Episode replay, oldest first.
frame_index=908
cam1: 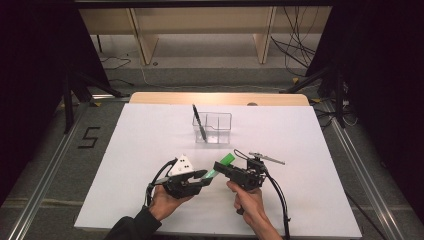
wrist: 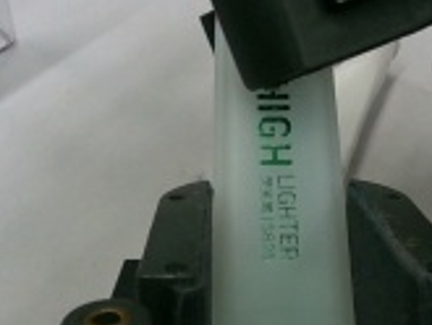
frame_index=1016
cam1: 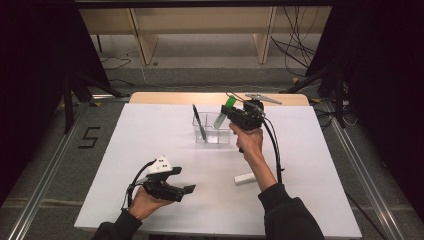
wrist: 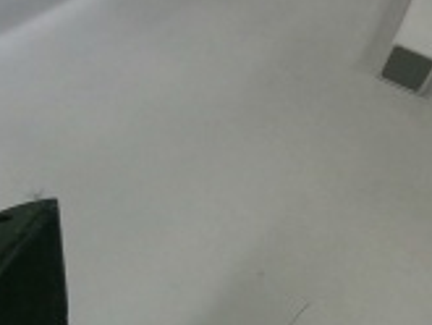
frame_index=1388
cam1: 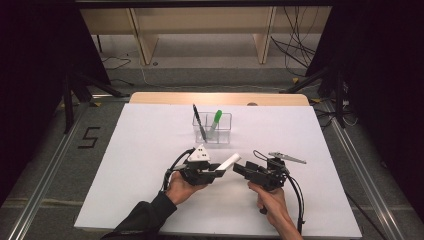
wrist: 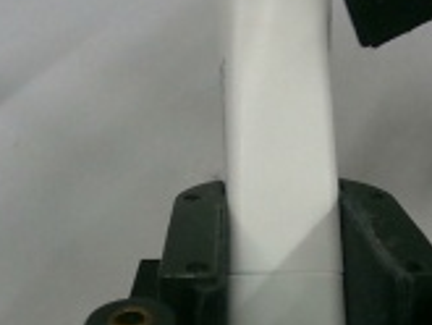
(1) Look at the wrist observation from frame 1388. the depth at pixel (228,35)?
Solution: Around 9 cm.
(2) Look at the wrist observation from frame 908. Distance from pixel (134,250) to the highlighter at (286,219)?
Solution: roughly 12 cm
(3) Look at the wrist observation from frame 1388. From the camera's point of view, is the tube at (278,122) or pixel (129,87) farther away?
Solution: It would be pixel (129,87).
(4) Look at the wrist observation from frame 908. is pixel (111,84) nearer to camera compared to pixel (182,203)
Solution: no
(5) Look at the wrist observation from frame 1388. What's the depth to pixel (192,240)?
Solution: The depth is 8 cm.
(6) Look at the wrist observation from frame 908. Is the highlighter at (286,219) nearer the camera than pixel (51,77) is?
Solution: yes
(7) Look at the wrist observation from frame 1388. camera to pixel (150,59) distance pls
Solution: Pixel (150,59) sits about 23 cm away.
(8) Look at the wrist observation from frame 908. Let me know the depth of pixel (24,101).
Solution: 24 cm or so.
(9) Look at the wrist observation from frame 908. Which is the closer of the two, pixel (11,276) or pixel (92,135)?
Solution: It looks like pixel (11,276) is nearer.
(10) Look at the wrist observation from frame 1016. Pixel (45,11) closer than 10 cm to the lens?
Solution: no
